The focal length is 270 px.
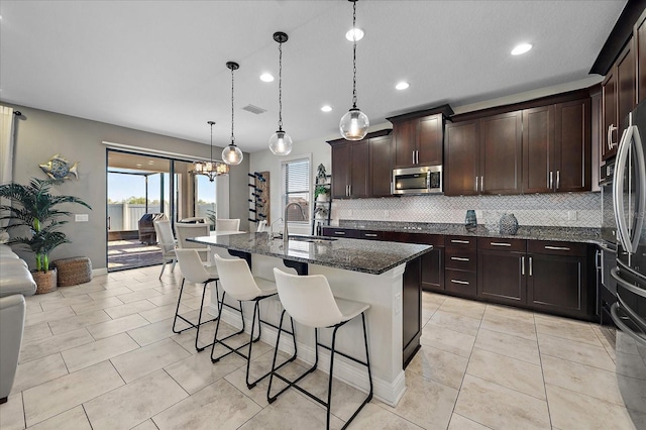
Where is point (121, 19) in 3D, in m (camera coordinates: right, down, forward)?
(-1.69, -1.64, 2.30)

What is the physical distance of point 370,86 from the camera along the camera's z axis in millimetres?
3521

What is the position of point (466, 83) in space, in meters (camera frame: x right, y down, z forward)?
(1.79, -1.64, 3.41)

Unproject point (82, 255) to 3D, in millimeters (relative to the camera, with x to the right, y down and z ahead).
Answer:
(-4188, 711, 4762)

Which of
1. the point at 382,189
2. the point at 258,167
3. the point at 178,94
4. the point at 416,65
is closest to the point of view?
the point at 416,65

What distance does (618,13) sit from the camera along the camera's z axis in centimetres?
217

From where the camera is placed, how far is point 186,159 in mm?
6352

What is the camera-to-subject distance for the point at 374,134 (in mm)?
4781

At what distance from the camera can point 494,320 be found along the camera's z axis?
9.86ft

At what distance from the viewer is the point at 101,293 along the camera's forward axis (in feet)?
13.1

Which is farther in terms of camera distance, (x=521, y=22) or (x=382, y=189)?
(x=382, y=189)

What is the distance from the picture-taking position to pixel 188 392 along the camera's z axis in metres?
1.85

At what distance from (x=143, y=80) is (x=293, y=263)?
3.11 meters

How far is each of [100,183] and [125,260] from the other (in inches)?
73.0

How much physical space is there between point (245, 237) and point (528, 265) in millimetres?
3272

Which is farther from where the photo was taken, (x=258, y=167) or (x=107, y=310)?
(x=258, y=167)

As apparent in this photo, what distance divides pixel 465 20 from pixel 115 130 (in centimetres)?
587

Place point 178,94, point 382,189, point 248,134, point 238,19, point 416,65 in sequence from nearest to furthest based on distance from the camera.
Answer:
point 238,19 < point 416,65 < point 178,94 < point 382,189 < point 248,134

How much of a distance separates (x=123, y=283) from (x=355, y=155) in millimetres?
4520

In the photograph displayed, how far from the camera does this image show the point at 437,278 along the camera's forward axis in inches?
152

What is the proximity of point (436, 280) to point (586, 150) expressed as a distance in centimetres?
229

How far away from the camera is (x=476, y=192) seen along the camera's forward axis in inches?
150

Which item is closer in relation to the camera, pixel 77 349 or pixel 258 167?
pixel 77 349
